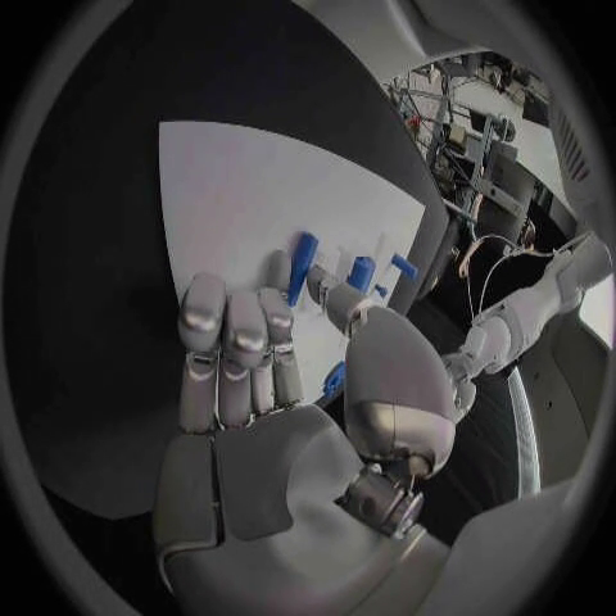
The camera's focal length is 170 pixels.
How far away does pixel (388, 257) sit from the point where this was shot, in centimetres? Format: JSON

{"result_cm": 24}

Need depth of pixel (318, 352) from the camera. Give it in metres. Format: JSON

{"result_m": 0.26}

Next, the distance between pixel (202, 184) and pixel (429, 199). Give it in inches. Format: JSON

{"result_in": 15}

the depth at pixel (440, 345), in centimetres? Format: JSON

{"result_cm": 158}

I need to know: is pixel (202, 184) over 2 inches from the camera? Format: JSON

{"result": true}

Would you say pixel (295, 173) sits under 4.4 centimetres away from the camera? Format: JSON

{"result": false}

